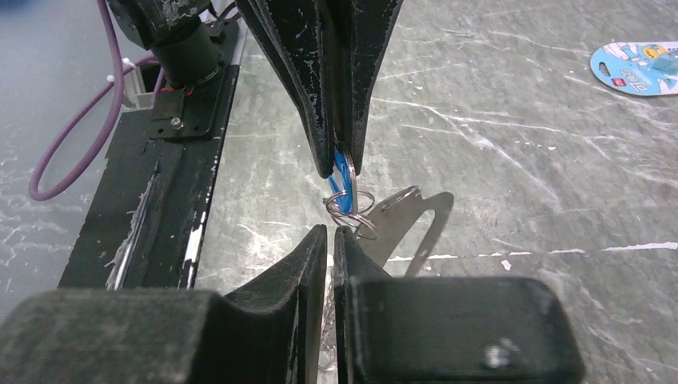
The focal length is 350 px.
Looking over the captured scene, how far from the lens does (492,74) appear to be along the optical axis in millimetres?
377

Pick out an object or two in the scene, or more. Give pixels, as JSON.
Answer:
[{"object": "silvery key blade", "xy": [352, 187]}]

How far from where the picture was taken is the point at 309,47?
94 mm

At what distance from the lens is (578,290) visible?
0.256m

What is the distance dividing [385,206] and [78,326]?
0.281 m

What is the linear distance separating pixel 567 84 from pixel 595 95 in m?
0.028

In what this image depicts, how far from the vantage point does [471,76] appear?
0.378 meters

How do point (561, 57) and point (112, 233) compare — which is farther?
point (561, 57)

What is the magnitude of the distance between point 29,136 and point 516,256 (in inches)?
20.55

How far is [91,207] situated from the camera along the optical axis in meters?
0.332

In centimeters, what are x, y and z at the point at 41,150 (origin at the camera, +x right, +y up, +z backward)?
(-33.5, 4.5, -37.9)

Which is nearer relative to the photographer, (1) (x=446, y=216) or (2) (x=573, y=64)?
(1) (x=446, y=216)

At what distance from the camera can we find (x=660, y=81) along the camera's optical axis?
0.347m

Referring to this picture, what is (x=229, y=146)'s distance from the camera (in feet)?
1.183

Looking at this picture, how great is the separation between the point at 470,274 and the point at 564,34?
1.052 ft

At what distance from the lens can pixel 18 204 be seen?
0.343 metres

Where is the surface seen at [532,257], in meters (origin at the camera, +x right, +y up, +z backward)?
(0.148, -0.053, -0.272)

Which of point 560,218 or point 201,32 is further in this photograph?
point 201,32
